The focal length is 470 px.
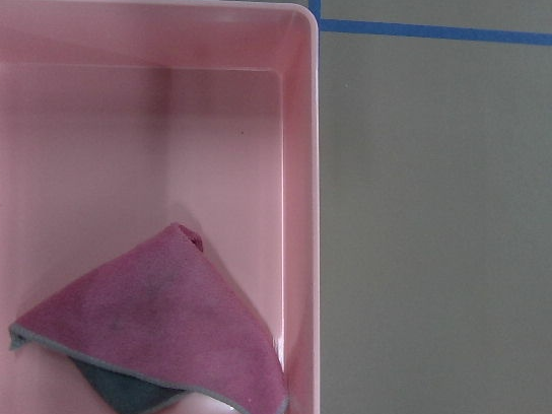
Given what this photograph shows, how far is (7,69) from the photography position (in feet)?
1.170

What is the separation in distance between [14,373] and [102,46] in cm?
24.8

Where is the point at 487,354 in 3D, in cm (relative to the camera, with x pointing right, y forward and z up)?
(17.6, 38.9, -12.3)

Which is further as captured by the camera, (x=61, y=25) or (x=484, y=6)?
(x=484, y=6)

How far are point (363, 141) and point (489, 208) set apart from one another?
12.1cm

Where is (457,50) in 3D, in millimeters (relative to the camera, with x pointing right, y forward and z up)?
(152, 386, 132)

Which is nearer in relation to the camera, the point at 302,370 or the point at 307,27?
the point at 307,27

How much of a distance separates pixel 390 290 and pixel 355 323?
0.126 feet

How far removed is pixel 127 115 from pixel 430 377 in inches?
12.64

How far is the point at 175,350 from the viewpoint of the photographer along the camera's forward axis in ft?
1.141

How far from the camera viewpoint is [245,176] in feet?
1.216

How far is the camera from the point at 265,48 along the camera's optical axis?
0.334 m

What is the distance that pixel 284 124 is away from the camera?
1.217 feet

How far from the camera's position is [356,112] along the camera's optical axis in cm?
37.9

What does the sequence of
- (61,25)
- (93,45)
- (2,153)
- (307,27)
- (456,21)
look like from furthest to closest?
(456,21) → (2,153) → (93,45) → (61,25) → (307,27)

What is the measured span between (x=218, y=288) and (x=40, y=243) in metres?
0.138

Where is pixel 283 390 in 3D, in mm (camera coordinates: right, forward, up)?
(6, 355, -137)

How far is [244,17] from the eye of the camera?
0.288 metres

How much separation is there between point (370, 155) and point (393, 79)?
66 millimetres

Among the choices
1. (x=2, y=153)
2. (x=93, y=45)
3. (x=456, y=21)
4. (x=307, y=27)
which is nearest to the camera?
(x=307, y=27)

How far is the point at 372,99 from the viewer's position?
1.249 feet

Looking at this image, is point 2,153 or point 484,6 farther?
point 484,6

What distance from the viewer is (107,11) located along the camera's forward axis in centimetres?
28.2
